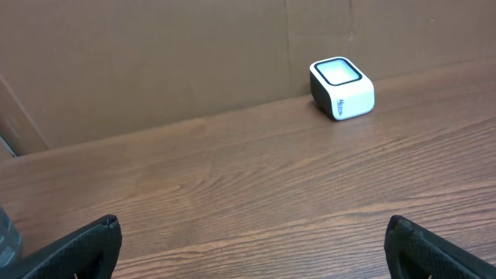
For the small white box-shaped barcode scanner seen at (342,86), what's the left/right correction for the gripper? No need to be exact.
17 cm right
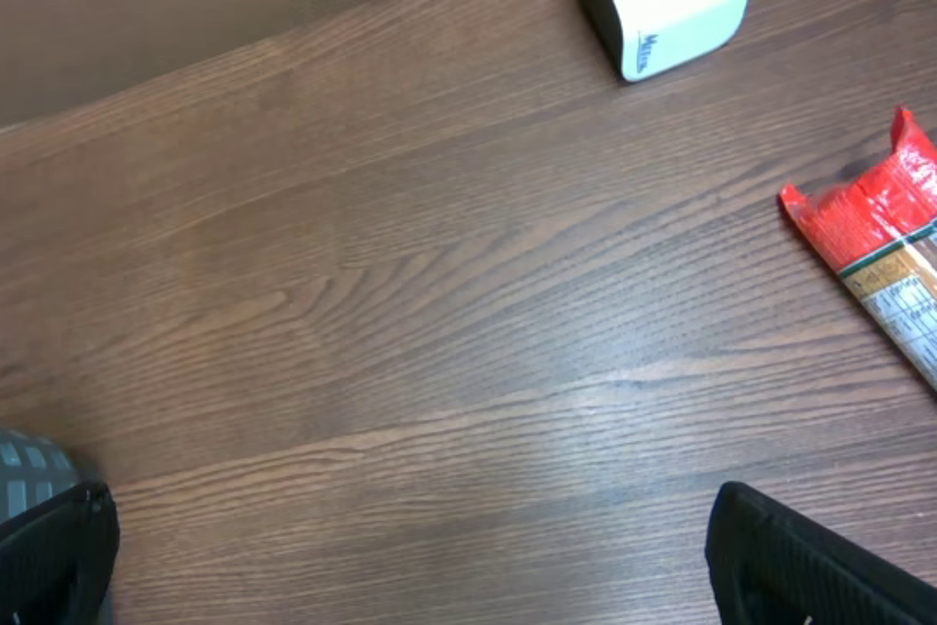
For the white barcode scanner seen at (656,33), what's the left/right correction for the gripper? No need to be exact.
18 cm right
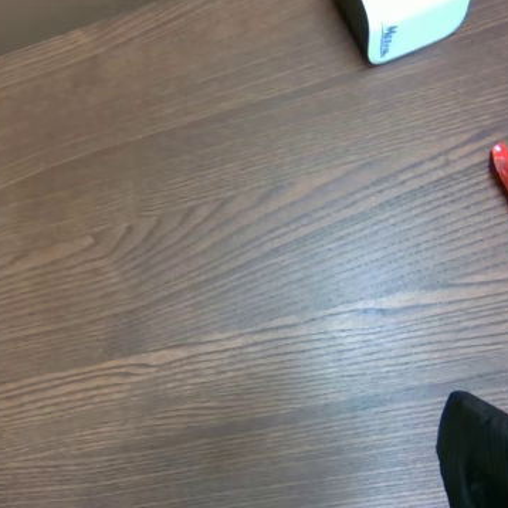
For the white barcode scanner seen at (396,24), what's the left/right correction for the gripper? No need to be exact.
18 cm right
